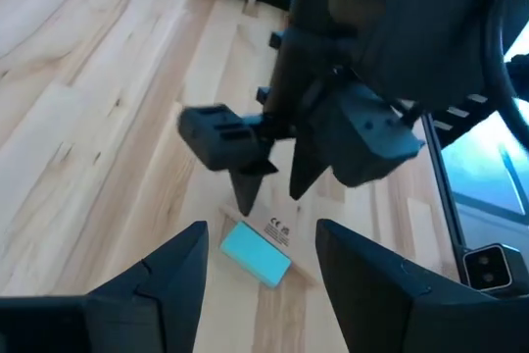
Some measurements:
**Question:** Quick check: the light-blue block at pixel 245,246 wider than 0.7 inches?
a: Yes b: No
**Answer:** a: Yes

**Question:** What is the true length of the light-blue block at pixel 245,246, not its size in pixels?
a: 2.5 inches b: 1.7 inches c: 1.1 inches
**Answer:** a: 2.5 inches

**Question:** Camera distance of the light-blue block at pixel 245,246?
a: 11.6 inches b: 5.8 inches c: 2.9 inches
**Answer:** a: 11.6 inches

